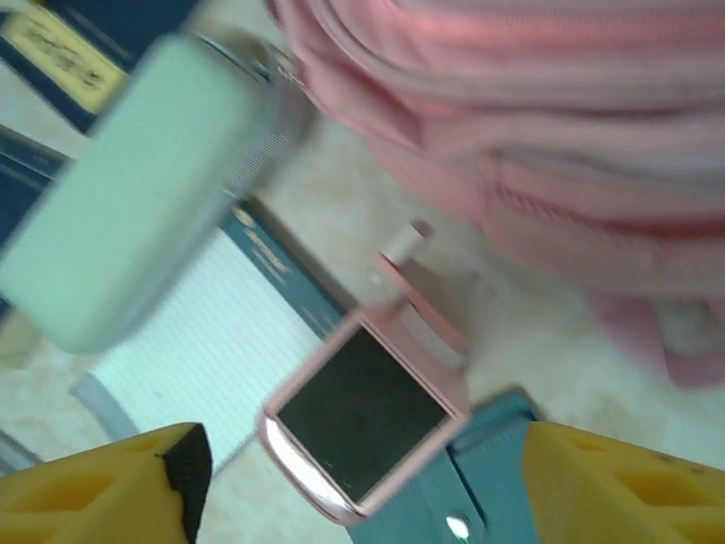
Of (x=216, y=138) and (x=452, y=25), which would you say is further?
(x=216, y=138)

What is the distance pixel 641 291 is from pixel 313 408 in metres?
0.124

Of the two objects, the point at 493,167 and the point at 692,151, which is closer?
the point at 692,151

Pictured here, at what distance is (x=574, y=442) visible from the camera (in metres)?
0.079

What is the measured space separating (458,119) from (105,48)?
22.2 cm

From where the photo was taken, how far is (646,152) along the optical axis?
12.8 centimetres

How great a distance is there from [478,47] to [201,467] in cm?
15.4

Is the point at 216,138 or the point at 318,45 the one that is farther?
the point at 216,138

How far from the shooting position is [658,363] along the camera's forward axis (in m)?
0.186

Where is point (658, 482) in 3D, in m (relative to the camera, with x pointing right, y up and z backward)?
(0.047, -0.033, -0.071)

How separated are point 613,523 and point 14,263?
272 millimetres

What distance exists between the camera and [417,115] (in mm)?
169

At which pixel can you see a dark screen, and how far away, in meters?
(363, 414), 0.149 meters

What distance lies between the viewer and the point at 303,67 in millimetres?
174

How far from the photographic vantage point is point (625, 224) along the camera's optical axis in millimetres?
154

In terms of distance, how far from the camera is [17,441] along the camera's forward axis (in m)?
0.279

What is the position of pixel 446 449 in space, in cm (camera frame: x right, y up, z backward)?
(3.9, -8.0, -20.7)

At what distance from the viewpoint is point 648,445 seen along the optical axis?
198 mm
